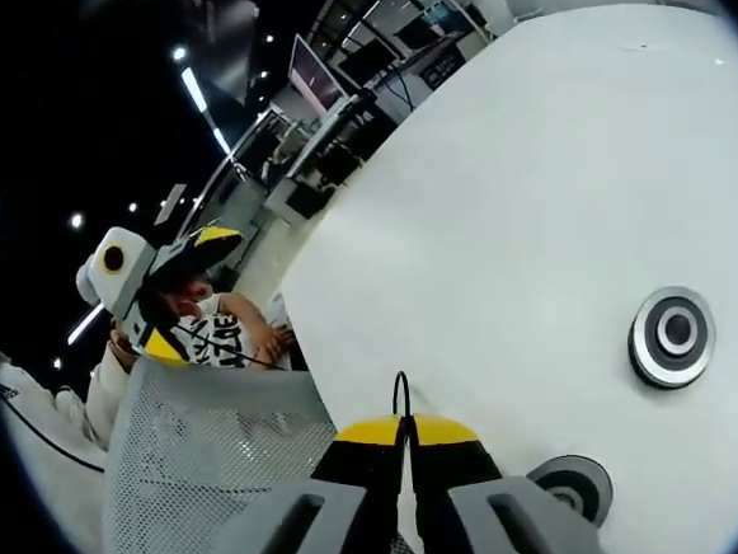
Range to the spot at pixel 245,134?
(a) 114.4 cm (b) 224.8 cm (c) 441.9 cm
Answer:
c
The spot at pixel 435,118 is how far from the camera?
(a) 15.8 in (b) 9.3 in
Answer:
a
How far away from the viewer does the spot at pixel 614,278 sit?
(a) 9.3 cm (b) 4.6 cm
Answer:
a
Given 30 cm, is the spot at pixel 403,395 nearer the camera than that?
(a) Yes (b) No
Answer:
a
